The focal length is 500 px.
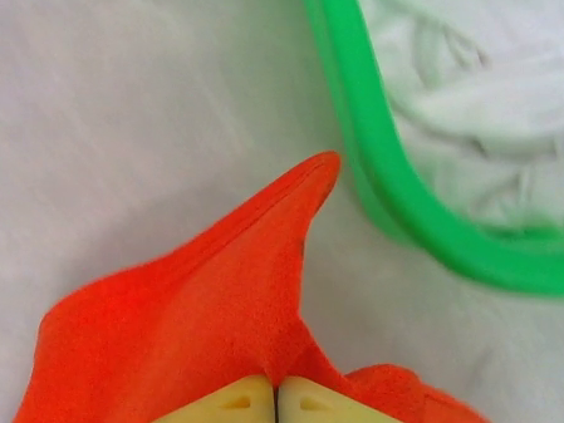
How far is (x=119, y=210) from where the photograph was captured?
22.9 cm

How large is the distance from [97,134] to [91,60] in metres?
0.042

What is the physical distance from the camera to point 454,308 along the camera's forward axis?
24.6 centimetres

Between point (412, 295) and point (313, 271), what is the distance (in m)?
0.051

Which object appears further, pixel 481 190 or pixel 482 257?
pixel 481 190

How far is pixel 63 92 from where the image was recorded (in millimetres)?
241

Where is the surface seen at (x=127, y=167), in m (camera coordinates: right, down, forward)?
(-0.075, -0.021, 0.236)

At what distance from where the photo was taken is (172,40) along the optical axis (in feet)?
0.855

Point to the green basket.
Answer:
[343, 104]

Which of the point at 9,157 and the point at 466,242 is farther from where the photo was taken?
the point at 9,157

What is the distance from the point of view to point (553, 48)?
0.857 ft

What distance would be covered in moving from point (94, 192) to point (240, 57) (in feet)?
0.346

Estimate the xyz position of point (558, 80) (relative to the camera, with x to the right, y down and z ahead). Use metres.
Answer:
(0.142, -0.067, 0.257)

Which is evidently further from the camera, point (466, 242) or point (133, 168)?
point (133, 168)

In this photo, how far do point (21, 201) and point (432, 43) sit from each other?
217mm

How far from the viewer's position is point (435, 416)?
0.719 feet

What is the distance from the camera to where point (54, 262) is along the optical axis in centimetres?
21.7

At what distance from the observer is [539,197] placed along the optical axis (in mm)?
234
